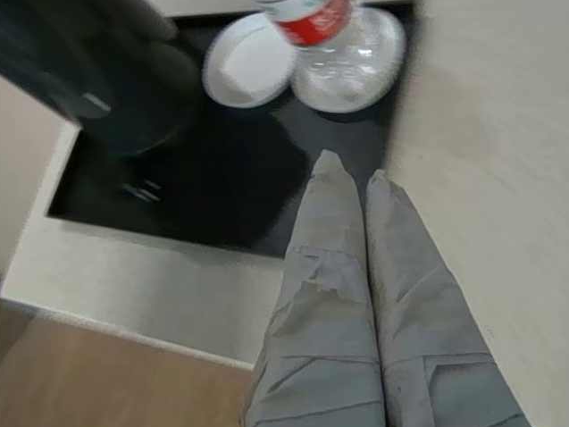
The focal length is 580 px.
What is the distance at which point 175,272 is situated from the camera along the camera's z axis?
0.517 metres

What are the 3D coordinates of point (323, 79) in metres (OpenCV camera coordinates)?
(0.036, -0.119, 0.517)

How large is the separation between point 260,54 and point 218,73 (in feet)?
0.155

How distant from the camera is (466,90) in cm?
46.7

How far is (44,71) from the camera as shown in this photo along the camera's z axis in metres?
0.461

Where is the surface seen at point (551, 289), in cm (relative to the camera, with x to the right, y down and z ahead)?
(18.2, 5.2, 38.2)

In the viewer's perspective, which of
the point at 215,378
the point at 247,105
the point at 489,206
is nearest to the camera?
the point at 489,206

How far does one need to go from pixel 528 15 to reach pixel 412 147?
0.468 feet

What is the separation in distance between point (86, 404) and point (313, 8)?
4.742 feet

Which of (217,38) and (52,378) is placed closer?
(217,38)

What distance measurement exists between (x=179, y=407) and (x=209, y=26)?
1075 millimetres

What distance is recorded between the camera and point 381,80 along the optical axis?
1.639 feet

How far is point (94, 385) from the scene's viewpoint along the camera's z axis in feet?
5.223

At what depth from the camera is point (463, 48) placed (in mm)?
482

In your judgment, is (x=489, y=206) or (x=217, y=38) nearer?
(x=489, y=206)

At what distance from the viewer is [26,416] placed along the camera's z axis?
66.06 inches

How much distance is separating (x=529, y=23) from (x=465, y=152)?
0.395 feet

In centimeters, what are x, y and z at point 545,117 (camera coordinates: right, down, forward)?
(19.7, -7.2, 42.8)

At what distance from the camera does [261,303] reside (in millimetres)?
472

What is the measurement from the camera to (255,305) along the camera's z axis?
1.554 feet

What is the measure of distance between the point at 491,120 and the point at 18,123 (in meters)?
1.430

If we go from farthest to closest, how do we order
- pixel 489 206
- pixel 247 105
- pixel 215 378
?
1. pixel 215 378
2. pixel 247 105
3. pixel 489 206
